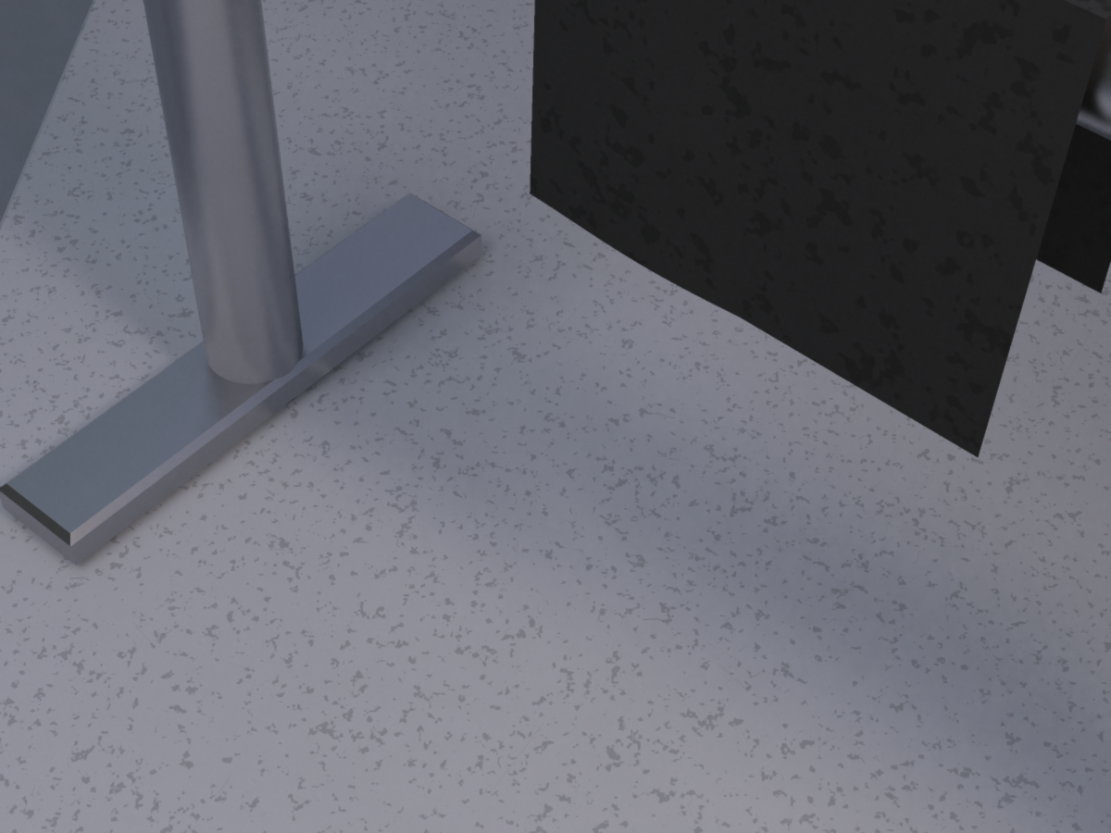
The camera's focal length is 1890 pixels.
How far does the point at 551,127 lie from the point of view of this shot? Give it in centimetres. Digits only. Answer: 36.1
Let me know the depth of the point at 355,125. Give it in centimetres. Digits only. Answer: 62.6
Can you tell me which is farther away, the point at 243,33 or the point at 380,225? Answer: point at 380,225
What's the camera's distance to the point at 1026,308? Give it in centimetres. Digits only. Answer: 57.1
